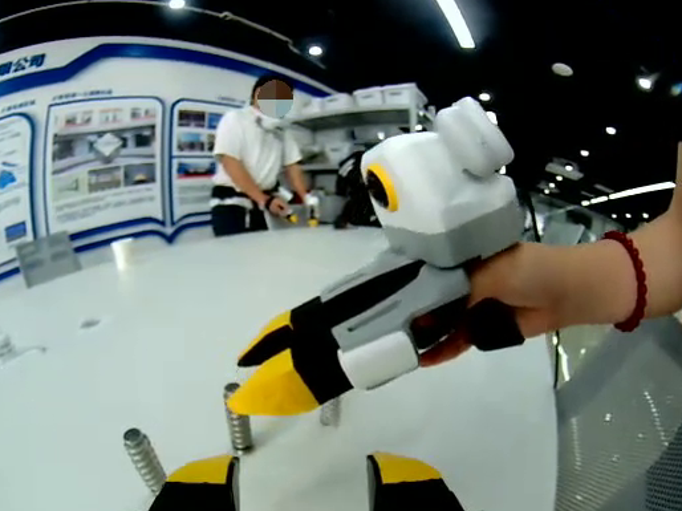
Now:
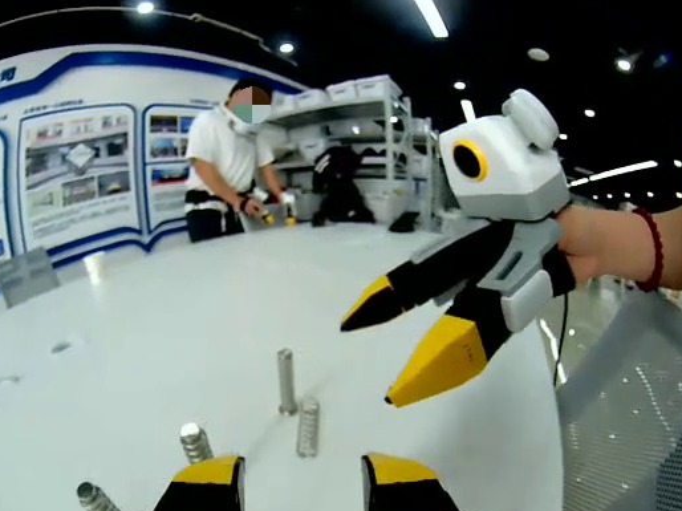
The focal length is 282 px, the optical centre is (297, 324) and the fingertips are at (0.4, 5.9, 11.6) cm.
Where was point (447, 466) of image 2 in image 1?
[450, 465]
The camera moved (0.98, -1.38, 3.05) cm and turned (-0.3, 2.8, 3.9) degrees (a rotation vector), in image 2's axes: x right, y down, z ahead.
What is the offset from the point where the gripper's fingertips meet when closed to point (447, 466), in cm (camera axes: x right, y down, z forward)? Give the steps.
In image 1: (450, 465)
Lens distortion: too large to triangulate
Estimated depth ≈ 16.4 cm
Right of the camera ≈ 10.8 cm
Down from the camera ≈ 10.3 cm
From the fingertips = (right, down, depth) - fingertips = (10.8, 10.3, 16.4) - (0.4, 5.9, 11.6) = (10.4, 4.4, 4.8) cm
Is that point where the fingertips would close? no
